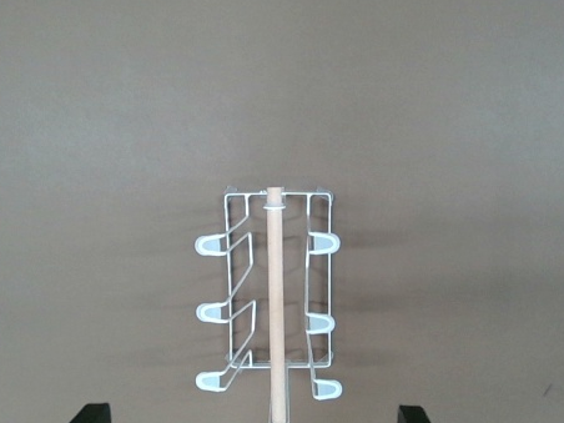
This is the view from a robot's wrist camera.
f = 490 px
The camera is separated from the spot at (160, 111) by 60.8cm.
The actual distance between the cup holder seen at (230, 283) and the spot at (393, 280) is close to 21.2cm.
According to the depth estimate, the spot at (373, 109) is 60.3cm from the camera.
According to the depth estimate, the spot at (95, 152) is 61.3cm from the camera.
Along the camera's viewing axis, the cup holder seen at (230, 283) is 62.2cm out.
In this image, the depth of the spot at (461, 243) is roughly 61.5cm.
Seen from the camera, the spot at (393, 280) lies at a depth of 62.1cm.
